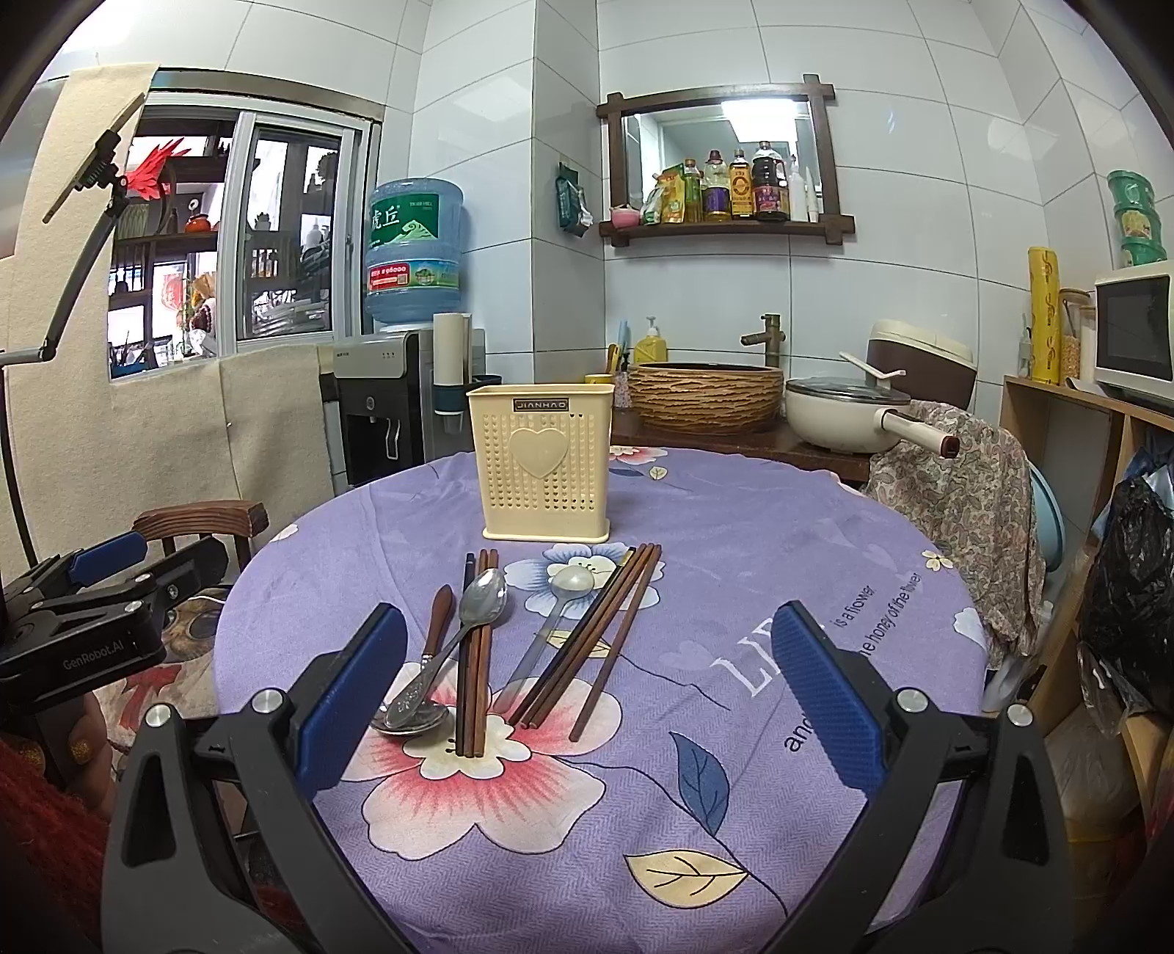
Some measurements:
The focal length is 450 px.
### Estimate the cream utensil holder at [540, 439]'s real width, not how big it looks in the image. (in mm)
130 mm

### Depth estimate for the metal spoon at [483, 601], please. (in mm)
319 mm

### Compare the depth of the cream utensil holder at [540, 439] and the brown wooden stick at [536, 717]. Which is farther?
The cream utensil holder

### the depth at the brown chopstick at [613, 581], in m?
0.378 m

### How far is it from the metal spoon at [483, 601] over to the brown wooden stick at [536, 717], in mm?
110 mm

